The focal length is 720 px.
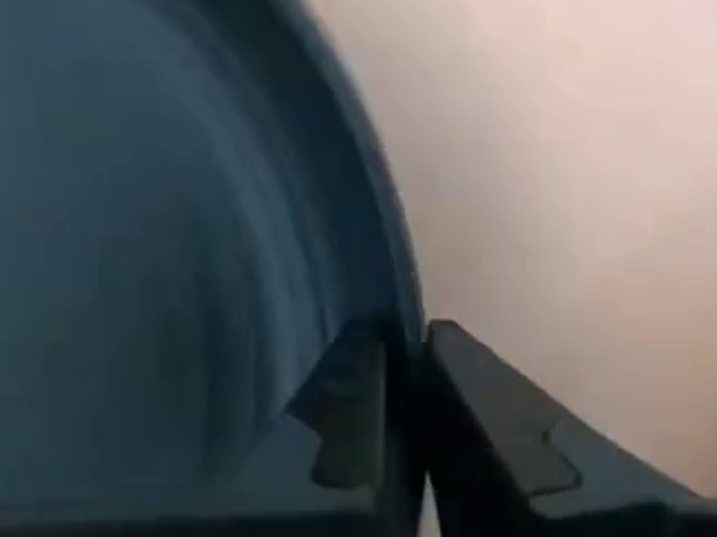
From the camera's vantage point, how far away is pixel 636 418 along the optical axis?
0.426ft

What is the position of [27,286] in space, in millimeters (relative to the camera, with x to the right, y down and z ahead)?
(-58, 3, 122)

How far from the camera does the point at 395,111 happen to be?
12.7cm

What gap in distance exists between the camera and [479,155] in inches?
5.01

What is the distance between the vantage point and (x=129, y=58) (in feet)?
0.383

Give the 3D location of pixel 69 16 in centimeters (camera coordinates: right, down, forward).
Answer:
(-4.8, -4.2, 11.6)

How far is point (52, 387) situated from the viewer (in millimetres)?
125

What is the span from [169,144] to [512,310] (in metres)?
0.066

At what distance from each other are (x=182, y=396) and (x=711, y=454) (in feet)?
0.308

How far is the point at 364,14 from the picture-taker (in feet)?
0.414

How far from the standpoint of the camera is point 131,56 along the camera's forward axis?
117 mm

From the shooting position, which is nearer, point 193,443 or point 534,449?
point 534,449

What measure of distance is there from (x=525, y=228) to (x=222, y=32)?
2.45 inches

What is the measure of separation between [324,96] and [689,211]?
0.066 metres

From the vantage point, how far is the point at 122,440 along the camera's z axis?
0.126m

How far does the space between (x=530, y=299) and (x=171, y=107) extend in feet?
0.232

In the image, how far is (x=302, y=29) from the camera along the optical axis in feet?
0.391

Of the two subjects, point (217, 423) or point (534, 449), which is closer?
point (534, 449)

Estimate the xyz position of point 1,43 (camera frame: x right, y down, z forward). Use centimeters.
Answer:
(-6.0, -3.8, 11.6)

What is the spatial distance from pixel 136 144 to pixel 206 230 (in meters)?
0.019

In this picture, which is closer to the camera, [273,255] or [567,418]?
[567,418]
